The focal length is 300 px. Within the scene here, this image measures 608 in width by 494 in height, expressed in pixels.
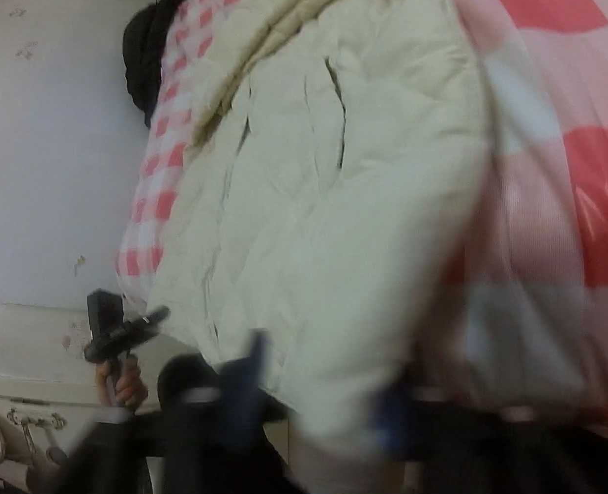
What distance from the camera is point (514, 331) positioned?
3.46 inches

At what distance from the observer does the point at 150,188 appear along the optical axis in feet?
1.954

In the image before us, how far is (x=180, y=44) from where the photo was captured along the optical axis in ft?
2.284

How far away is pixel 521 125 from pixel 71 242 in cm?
102.5

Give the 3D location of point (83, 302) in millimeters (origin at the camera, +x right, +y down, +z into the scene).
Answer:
(-669, 154, 730)

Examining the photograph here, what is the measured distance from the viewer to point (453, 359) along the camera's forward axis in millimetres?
108

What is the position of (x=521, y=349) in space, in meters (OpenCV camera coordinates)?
(0.078, 0.036, 0.085)

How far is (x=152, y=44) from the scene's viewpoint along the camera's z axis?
2.309ft

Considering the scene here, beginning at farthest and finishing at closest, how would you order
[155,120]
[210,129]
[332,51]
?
[155,120] → [210,129] → [332,51]

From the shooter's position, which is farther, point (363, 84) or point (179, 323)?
point (179, 323)

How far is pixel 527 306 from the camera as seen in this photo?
8.4 cm

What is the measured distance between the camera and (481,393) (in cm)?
9.5

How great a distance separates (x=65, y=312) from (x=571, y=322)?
1.029m

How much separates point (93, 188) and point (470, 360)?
1.040 m

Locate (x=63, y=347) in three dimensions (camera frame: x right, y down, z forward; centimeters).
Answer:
(-72.7, 28.5, 65.9)

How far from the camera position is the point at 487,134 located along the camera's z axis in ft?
0.340

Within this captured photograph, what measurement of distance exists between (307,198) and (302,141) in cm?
5.5

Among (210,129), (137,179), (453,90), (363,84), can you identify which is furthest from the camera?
(137,179)

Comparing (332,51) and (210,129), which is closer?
(332,51)

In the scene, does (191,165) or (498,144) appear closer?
(498,144)

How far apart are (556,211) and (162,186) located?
24.81 inches

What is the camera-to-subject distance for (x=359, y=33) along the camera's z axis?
197 mm

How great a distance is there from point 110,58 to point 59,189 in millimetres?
560
